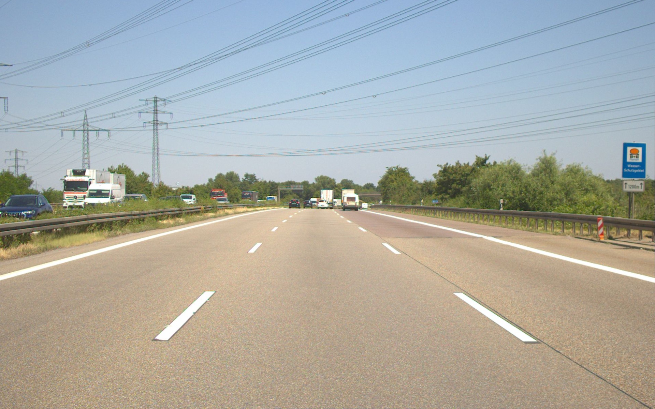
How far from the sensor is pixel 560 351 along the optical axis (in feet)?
37.2

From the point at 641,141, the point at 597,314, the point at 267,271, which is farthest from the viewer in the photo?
the point at 641,141

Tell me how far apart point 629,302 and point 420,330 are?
186 inches

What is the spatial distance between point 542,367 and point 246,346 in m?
2.92

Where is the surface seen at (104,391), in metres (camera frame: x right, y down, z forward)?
(-1.67, 1.43, 8.84)

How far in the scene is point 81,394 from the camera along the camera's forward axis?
341 inches

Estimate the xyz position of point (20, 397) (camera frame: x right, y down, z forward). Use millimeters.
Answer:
(-2229, 1437, 8555)

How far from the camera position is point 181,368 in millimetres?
10060

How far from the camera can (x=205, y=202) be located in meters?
77.8

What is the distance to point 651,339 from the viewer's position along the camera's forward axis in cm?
1237

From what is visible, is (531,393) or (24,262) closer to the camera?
(531,393)

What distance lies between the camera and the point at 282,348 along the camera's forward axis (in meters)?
11.4

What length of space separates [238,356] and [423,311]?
4865 millimetres

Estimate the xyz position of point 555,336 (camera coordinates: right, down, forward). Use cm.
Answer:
(245, 145, 1248)

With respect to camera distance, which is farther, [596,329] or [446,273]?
[446,273]

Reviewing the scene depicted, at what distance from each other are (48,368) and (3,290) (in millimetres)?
8074

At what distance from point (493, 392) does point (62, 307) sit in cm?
776

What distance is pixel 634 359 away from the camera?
423 inches

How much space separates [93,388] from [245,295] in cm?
816

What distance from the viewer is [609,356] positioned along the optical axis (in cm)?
1095

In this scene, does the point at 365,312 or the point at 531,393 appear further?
the point at 365,312

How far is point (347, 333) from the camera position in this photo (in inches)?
498

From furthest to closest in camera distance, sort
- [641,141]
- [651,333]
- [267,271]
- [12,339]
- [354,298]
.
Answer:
[641,141] > [267,271] > [354,298] > [651,333] > [12,339]
